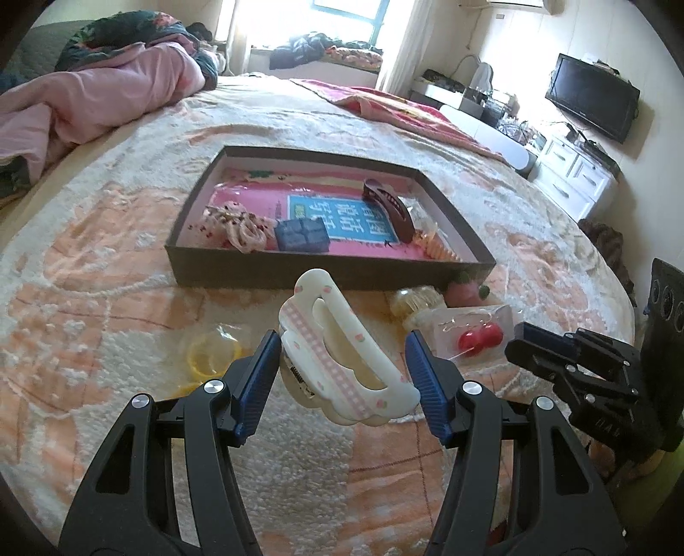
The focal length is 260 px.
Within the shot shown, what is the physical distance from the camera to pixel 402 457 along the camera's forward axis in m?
0.130

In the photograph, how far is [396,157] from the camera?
1.748ft

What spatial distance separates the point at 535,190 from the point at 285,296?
1.067 m

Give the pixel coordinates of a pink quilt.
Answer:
[86, 99]

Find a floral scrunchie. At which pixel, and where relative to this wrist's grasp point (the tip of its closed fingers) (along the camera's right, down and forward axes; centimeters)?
[240,223], offset (-7.7, -7.3, 5.9)

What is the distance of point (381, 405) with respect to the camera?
0.089 metres

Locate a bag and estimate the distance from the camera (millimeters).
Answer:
[213,350], 141 millimeters

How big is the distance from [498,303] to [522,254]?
190mm

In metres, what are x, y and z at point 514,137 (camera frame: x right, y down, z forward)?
(1.442, -1.118, 1.621)

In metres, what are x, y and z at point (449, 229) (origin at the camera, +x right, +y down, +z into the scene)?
(0.140, -0.056, 0.317)

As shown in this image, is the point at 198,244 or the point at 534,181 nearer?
the point at 198,244

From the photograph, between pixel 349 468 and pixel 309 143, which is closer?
pixel 349 468

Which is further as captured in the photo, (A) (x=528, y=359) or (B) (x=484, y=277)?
(B) (x=484, y=277)

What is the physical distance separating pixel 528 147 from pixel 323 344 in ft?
7.068

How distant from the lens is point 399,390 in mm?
92

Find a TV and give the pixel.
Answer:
[594, 100]

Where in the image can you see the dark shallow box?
(313, 269)

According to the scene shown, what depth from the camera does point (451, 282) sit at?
22.9 centimetres

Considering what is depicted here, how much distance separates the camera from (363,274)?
0.209m

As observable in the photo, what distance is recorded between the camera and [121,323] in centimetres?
14.0

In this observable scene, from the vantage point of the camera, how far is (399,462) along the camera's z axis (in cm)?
12.7

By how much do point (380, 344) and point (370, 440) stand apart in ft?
0.239
